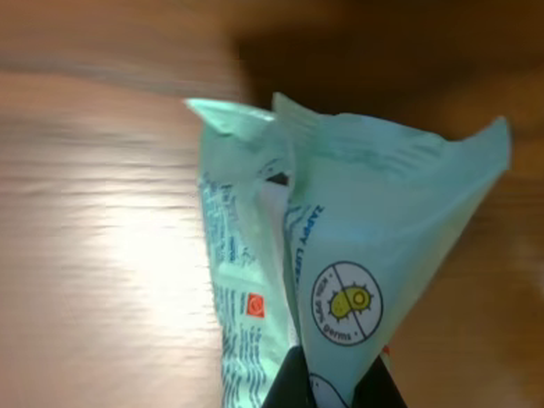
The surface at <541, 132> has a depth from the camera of 148 mm.
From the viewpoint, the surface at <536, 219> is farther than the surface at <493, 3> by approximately 30 mm.
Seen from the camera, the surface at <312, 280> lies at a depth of 80 mm.
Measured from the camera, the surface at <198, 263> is 170 mm away.
